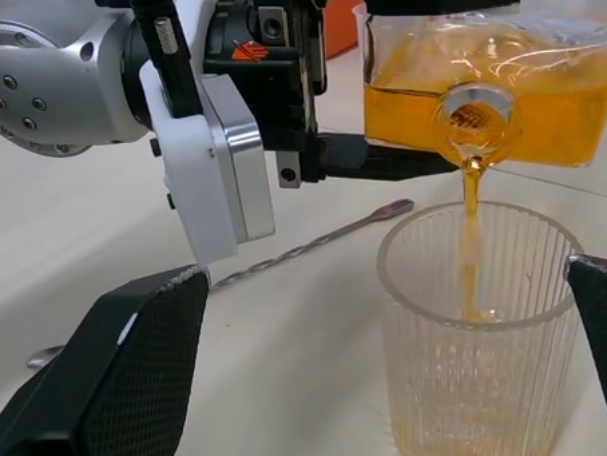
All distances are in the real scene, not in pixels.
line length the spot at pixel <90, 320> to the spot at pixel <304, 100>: 0.14 meters.
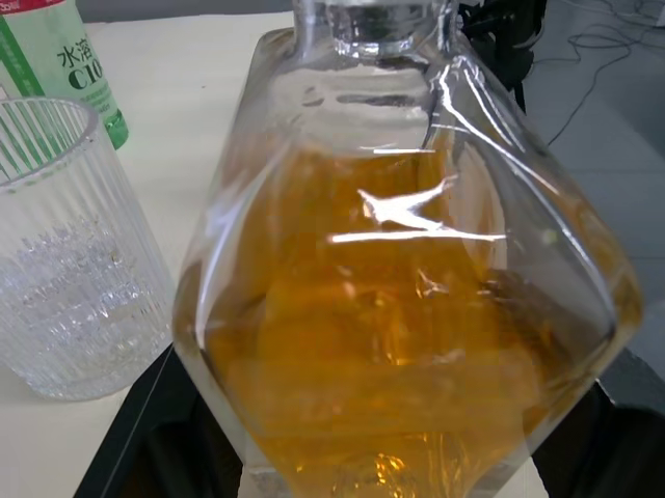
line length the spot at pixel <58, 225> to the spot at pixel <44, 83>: 0.20 meters.
